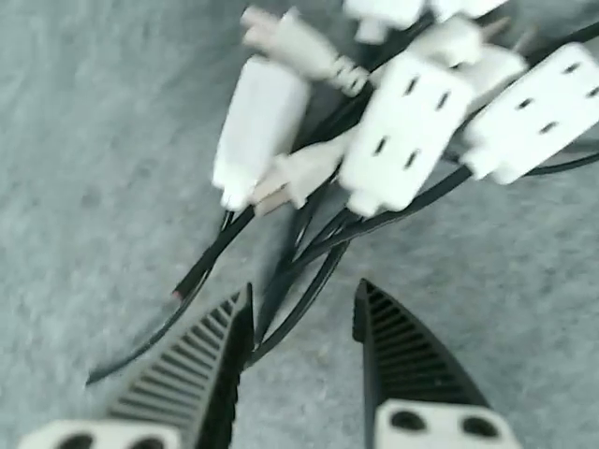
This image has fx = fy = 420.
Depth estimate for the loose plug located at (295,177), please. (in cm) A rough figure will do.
approximately 17 centimeters

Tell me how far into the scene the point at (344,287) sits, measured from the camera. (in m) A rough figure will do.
approximately 0.20 meters

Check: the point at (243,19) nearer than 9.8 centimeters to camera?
no

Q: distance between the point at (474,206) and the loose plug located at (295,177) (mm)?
approximately 79 millimeters

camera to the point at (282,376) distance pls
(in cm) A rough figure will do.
approximately 22 centimeters

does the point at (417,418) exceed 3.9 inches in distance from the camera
no

